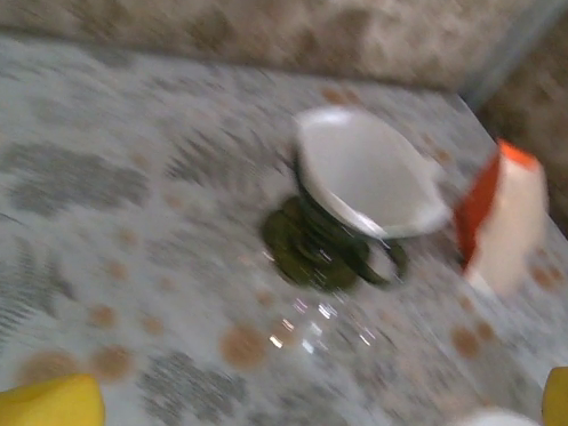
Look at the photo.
Input: What's the distance from my viewpoint to point (36,250)? (Unit: m)
Output: Approximately 0.372 m
Input: what is distance of point (41,66) to the camera
(Unit: m)
Output: Approximately 0.498 m
Input: I need the actual distance from point (468,228) to point (209,3), not the on-screen one. (Unit: m)
Output: Approximately 0.447 m
